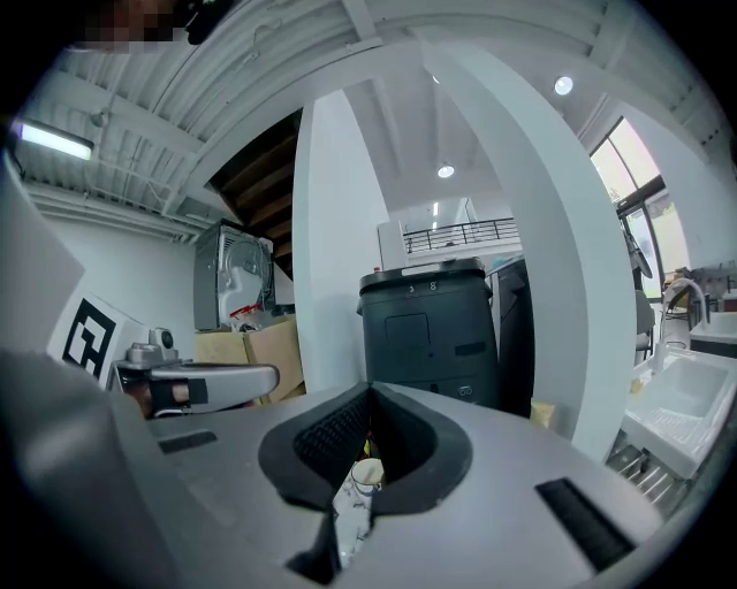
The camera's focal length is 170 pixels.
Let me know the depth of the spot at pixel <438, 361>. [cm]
Roughly 58.0 centimeters.
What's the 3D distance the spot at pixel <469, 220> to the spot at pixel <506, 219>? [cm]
The distance is about 120.8 centimeters.
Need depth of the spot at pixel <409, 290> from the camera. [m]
The camera is 0.626 meters from the spot at pixel <409, 290>.
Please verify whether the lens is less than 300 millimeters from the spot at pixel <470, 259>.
no
